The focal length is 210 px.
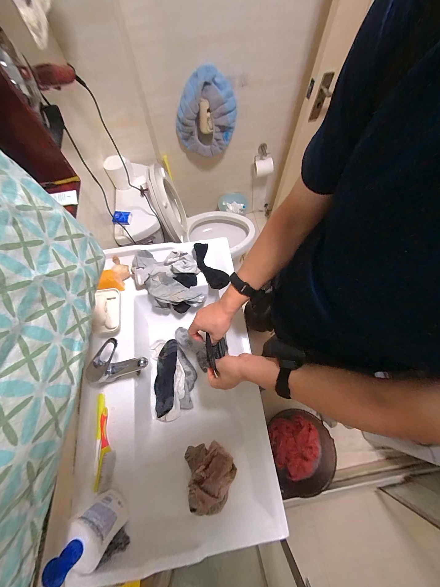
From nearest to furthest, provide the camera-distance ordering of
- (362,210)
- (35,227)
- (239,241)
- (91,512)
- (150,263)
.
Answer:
1. (35,227)
2. (362,210)
3. (91,512)
4. (150,263)
5. (239,241)

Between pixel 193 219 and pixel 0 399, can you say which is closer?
pixel 0 399

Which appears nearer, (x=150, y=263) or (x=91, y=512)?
(x=91, y=512)

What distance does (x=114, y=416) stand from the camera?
22.79 inches

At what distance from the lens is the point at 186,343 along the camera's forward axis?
29.68 inches

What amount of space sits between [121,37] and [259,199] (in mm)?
1229

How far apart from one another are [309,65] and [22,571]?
1.788 metres

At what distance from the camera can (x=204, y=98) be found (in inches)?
40.86

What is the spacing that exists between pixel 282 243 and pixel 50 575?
2.188 ft

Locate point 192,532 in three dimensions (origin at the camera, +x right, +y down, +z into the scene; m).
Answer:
(-0.063, 0.543, 0.482)

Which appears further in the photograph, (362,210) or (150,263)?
(150,263)

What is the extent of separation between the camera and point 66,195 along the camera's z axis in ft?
1.440

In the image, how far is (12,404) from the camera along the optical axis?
18.9 centimetres

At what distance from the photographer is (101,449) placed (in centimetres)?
52.8

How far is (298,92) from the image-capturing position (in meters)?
1.190

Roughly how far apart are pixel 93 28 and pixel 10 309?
43.60 inches

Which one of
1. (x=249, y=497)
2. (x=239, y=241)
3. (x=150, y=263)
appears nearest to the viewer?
(x=249, y=497)

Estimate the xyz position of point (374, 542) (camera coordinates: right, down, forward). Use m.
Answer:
(0.965, 1.553, 1.327)

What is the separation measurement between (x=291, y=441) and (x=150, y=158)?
1.827 m

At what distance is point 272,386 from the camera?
41.8 centimetres

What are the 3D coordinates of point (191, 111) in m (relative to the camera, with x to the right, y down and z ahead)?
(-0.146, -0.935, 1.090)

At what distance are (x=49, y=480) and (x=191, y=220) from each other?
4.604ft

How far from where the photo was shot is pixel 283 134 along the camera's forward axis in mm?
1354
